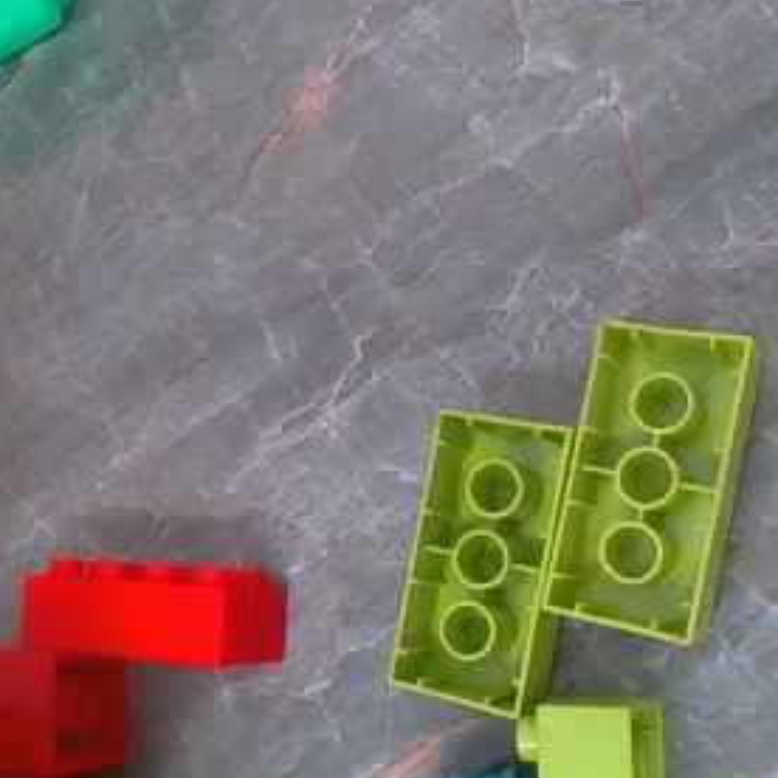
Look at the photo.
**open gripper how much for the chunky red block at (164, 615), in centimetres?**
2.4 centimetres

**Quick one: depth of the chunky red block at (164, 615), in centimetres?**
27.0 centimetres

